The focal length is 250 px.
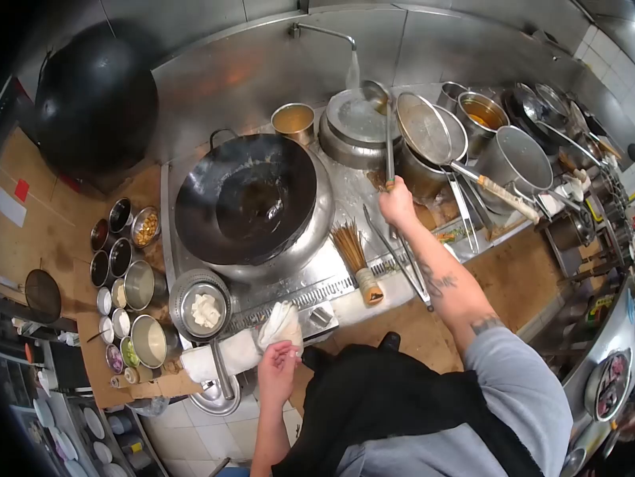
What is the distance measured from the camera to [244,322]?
0.747 m

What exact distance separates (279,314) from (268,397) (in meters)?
0.258

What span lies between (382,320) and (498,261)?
943mm

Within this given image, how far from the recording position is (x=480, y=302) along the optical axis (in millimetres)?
332

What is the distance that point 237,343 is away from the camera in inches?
25.63

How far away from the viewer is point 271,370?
15.80 inches

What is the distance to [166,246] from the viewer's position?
2.623 ft

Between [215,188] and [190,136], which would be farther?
[190,136]

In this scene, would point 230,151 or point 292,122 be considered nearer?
point 230,151

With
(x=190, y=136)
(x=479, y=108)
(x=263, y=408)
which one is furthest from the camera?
(x=190, y=136)

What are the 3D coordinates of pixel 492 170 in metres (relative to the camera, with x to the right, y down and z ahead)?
(0.574, -0.228, 0.637)

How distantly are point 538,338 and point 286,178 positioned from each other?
1.928 metres

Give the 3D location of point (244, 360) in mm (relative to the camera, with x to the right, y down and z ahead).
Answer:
(-216, 347, 619)

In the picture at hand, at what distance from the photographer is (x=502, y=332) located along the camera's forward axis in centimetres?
25.3

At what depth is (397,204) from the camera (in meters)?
0.479

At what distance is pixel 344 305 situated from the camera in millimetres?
676

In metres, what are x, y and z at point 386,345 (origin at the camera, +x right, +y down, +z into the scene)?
(0.389, 0.622, 1.279)

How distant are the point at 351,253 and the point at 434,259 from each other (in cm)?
35.7

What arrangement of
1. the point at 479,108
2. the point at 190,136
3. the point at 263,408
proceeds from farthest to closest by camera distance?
the point at 190,136 > the point at 479,108 > the point at 263,408

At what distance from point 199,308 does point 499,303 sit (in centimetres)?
169.7

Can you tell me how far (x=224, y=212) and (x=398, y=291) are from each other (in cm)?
58.5

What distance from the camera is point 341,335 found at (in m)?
1.353
